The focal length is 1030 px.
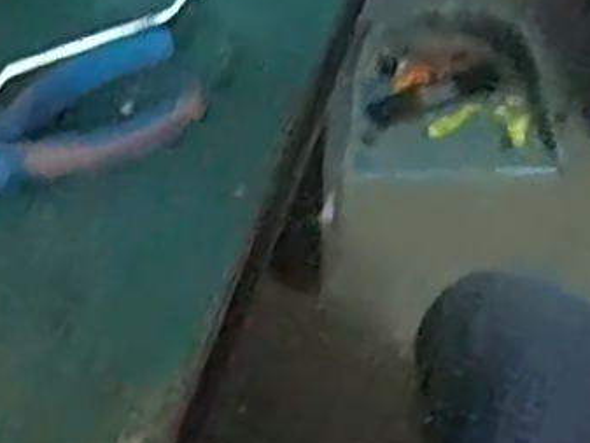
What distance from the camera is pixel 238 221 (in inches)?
15.24

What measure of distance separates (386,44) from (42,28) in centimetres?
116.0

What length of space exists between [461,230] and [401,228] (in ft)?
0.279

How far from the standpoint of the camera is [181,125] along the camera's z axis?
0.411 m

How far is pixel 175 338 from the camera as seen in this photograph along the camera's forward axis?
37.0 centimetres

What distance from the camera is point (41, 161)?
40.2cm

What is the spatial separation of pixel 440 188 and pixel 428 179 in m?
0.023

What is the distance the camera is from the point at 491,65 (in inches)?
61.22

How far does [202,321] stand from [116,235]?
0.048 meters

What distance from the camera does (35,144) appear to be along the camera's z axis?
407mm

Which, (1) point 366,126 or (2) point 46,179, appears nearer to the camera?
(2) point 46,179

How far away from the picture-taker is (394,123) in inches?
57.50

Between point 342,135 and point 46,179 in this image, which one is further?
point 342,135

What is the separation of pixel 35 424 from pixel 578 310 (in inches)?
17.08

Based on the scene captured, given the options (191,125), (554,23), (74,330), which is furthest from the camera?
(554,23)

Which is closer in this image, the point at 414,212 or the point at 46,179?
the point at 46,179

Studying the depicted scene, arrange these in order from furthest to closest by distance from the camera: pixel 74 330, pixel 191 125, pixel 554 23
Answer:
pixel 554 23, pixel 191 125, pixel 74 330

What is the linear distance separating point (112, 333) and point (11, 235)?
0.058 metres

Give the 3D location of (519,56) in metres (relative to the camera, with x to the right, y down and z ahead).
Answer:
(0.313, -0.231, 1.526)

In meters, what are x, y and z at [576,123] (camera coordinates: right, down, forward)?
(0.375, -0.130, 1.451)

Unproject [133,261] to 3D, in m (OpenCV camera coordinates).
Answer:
(-0.060, 0.015, 0.383)

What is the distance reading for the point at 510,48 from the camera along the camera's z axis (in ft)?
4.969

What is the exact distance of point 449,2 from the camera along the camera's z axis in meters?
1.456
